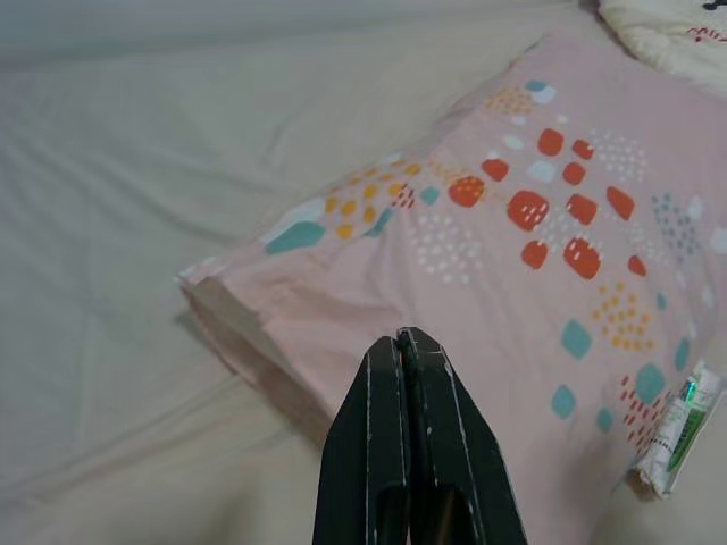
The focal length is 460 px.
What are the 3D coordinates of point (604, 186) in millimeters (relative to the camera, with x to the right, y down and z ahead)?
(217, -75, 423)

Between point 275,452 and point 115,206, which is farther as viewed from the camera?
point 115,206

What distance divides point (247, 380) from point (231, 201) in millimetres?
250

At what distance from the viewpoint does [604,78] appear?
518 mm

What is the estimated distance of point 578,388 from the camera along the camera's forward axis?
0.34 meters

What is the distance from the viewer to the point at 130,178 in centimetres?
62.4

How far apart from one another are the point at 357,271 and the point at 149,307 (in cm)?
27.0

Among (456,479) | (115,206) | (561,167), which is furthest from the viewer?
(115,206)

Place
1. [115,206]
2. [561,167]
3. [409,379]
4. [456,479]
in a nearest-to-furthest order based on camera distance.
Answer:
1. [456,479]
2. [409,379]
3. [561,167]
4. [115,206]

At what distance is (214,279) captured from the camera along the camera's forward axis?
355 mm

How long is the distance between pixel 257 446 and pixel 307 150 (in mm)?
400

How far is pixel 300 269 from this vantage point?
1.187ft

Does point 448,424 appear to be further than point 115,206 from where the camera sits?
No

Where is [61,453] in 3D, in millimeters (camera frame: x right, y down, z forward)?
(-270, 164, 414)

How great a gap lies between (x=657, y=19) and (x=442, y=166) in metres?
0.63

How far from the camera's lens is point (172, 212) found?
585 mm

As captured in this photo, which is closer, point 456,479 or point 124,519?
point 456,479

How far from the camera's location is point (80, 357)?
1.539 ft

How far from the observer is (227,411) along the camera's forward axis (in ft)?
1.42

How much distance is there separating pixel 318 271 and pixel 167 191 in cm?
34.7

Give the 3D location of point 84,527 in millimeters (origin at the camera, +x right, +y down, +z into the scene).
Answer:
(-230, 211, 381)

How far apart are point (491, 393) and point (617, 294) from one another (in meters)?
0.14

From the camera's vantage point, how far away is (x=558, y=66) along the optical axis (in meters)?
0.54
